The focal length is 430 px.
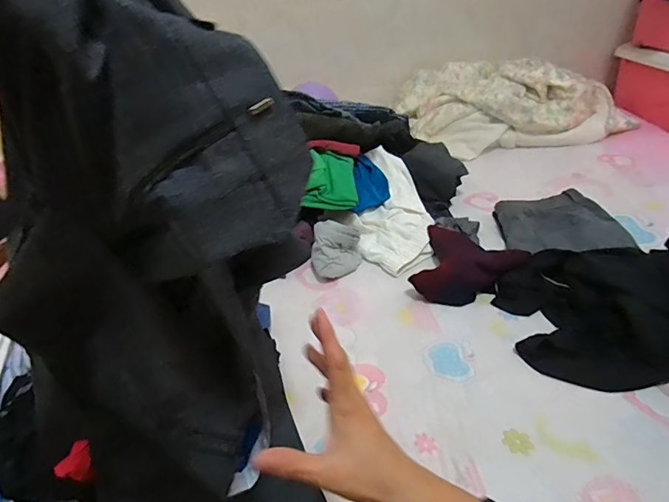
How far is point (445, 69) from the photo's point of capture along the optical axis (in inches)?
63.43

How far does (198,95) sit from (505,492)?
56.5cm

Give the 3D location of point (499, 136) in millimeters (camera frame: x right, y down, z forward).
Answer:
(531, -367, 1388)

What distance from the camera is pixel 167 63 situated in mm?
232

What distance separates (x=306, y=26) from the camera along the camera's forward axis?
1602 millimetres

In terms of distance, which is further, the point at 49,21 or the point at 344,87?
the point at 344,87

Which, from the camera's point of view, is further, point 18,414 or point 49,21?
point 18,414

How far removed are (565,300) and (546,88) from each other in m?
0.895

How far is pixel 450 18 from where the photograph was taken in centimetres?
169.9

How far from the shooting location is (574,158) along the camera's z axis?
52.57 inches

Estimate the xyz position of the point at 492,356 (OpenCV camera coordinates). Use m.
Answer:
(0.262, 0.175, 0.714)

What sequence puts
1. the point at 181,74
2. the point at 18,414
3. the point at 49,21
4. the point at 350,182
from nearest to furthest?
1. the point at 49,21
2. the point at 181,74
3. the point at 18,414
4. the point at 350,182

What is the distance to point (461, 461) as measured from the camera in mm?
574

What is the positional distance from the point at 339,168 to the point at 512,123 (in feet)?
2.255

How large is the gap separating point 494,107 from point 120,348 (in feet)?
4.406

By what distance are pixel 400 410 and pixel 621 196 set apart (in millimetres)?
888

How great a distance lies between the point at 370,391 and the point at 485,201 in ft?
2.221

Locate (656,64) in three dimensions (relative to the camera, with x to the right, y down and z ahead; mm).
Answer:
(1104, -640, 1481)

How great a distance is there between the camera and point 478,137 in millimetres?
1403

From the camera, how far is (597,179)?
47.73 inches

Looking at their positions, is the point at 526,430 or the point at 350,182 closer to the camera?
the point at 526,430

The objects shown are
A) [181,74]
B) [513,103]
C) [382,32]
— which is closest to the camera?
[181,74]

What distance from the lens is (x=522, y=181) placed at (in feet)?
4.267
